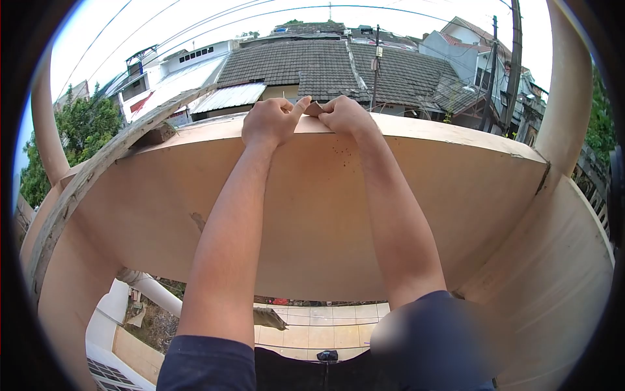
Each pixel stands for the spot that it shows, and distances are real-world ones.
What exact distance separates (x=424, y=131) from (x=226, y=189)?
42.1 cm

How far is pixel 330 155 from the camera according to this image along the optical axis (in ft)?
1.298

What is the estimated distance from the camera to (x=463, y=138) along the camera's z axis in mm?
383

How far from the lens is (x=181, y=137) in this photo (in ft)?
1.353

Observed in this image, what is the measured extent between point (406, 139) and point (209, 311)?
424 millimetres

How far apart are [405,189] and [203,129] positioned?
0.498m

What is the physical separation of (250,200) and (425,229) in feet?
0.813

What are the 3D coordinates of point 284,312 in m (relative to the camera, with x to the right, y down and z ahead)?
(-0.645, 2.168, 3.213)

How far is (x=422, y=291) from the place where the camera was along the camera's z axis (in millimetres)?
221

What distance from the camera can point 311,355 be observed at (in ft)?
7.547

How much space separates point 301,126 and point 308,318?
3.447 m

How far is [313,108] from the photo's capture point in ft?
1.360

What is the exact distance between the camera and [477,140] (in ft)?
1.246

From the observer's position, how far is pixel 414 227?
254 mm

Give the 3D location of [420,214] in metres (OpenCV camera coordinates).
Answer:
(0.148, 0.027, 0.265)

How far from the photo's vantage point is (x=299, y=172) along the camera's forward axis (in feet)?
1.370

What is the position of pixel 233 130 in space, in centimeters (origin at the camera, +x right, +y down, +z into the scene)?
(-19.0, -14.6, 39.9)

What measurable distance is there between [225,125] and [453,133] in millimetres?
575
